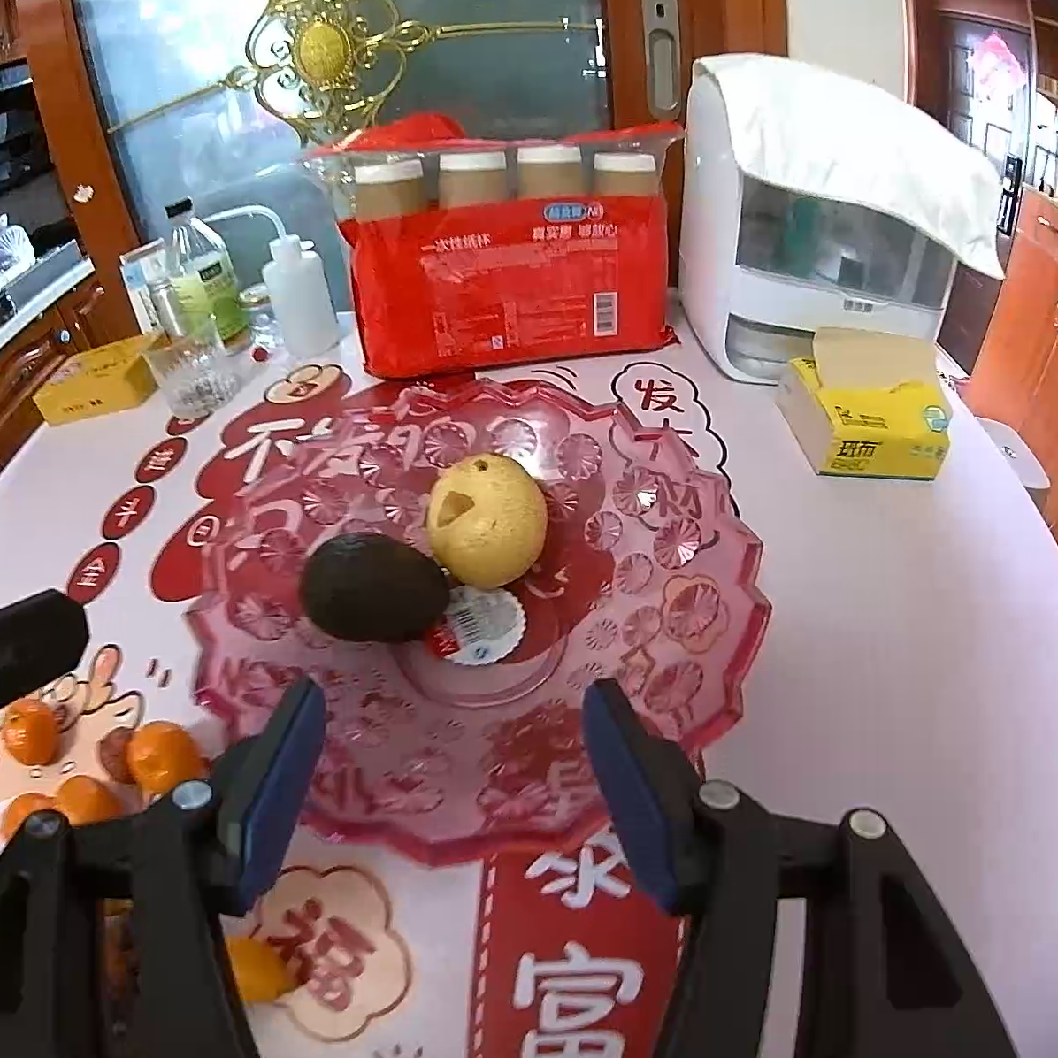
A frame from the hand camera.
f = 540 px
[request] Suppose the red cup package gets the label 'smaller item' and the dark avocado gets 'larger item'. Is that labeling mistaken?
[reply] Yes.
[request] Which one would be too big for the other's tight-fitting case, the red cup package or the dark avocado?
[reply] The red cup package.
[request] If a spotlight crossed the photo starting at the right edge, would it light the dark avocado after or before lighting the centre?
[reply] After.
[request] When handing tools across in bottom-to-top image order, which of the red cup package or the dark avocado passes over first?
[reply] The dark avocado.
[request] Which side edge of the frame is the dark avocado farthest from: left or right?
[reply] Right.
